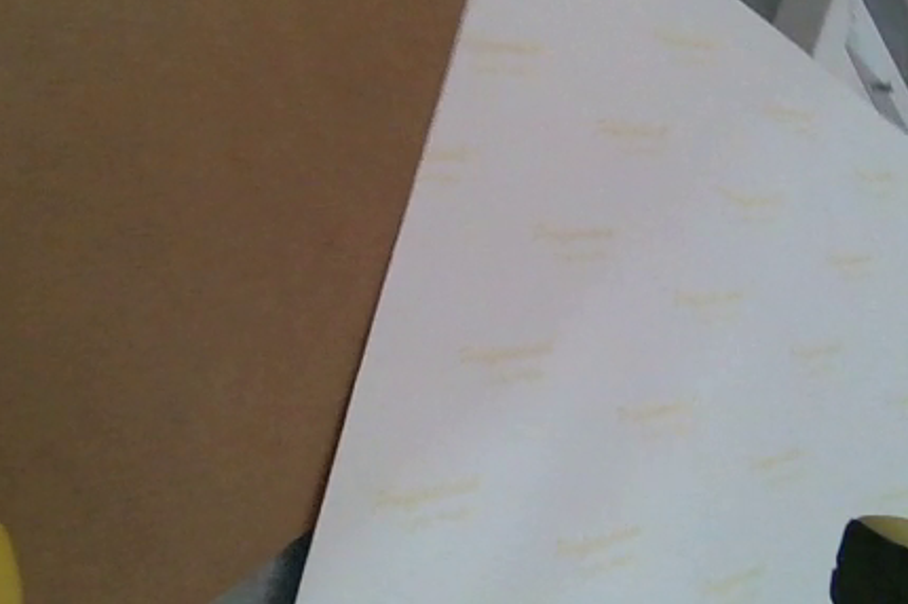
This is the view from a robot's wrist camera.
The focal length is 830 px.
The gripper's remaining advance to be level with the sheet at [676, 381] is 156 mm.
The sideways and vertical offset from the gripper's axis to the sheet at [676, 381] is 82 mm right and 81 mm down.
